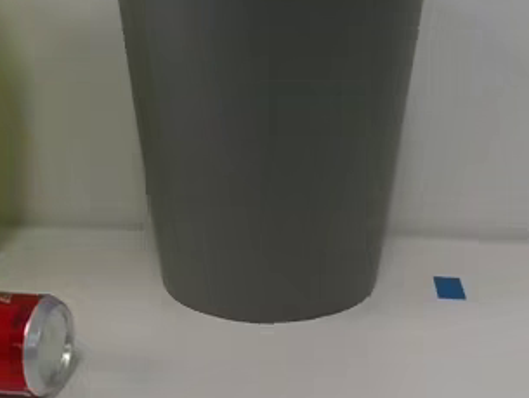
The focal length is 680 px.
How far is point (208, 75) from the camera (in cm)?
37.6
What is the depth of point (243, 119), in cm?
38.3
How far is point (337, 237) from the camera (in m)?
0.42
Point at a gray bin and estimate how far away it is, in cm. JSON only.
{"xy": [271, 106], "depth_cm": 37.8}
